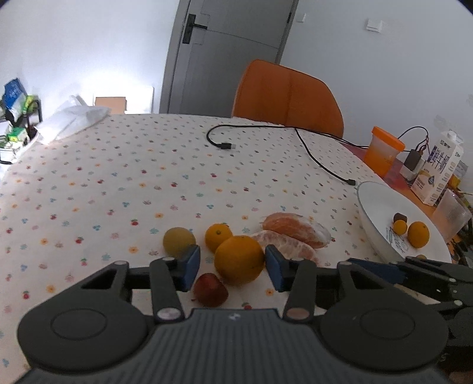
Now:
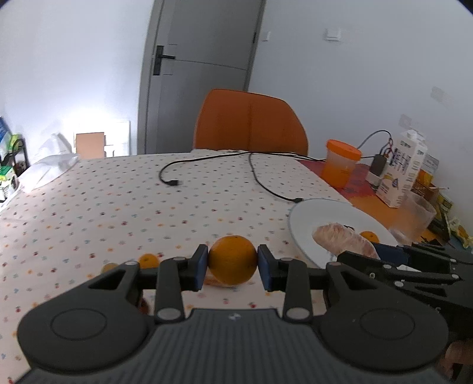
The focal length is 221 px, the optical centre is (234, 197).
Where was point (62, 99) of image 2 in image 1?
[84, 60]
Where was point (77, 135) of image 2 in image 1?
[97, 98]
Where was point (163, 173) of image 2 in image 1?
[211, 135]
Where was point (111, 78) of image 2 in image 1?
[138, 43]
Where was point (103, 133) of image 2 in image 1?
[124, 98]
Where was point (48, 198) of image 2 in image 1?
[72, 151]
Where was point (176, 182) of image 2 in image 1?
[229, 145]
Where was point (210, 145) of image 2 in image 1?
[248, 115]
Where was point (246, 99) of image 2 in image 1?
[286, 74]
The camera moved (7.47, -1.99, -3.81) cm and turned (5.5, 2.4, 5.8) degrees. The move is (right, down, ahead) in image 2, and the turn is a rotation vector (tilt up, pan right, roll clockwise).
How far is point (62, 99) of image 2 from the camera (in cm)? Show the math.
Match in image 1: (84, 60)
Lens distortion: too large to triangulate
Estimated depth ≈ 110.1 cm
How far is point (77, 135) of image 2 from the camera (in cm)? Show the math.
Match in image 1: (97, 98)
Lens distortion: too large to triangulate
Estimated depth ≈ 126.4 cm
